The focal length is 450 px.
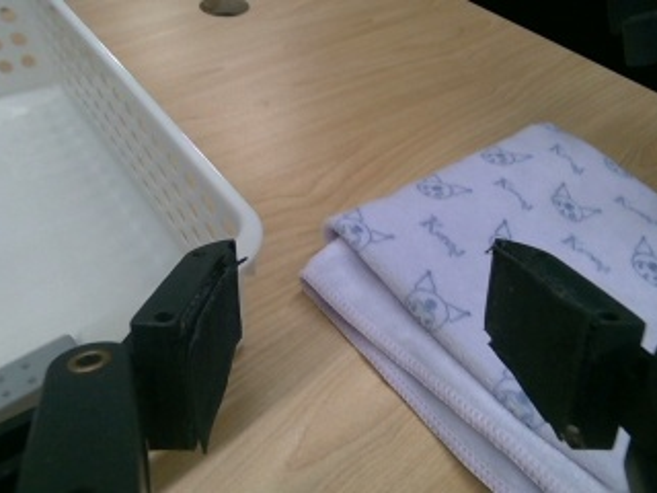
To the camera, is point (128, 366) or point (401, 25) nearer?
point (128, 366)

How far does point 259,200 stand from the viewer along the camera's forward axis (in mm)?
273

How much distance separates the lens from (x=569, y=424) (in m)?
0.075

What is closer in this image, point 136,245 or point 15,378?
point 15,378

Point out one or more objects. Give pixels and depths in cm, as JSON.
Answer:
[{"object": "towel", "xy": [534, 204], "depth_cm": 25.4}]

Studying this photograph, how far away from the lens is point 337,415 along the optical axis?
194 millimetres

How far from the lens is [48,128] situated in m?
0.294

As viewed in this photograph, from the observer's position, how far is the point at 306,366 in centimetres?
20.7

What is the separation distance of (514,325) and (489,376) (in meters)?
0.106

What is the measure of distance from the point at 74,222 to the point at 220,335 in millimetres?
202

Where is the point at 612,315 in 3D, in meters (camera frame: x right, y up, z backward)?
(0.045, -0.011, -0.071)

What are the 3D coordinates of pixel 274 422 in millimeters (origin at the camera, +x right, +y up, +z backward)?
(-23, -75, -190)

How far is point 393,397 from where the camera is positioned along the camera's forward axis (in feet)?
0.661

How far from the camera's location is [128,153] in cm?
24.3

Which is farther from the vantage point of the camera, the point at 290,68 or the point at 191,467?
the point at 290,68

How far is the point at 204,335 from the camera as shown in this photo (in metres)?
0.076

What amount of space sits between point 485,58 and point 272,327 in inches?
13.44

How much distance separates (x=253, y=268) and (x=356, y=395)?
0.290 ft
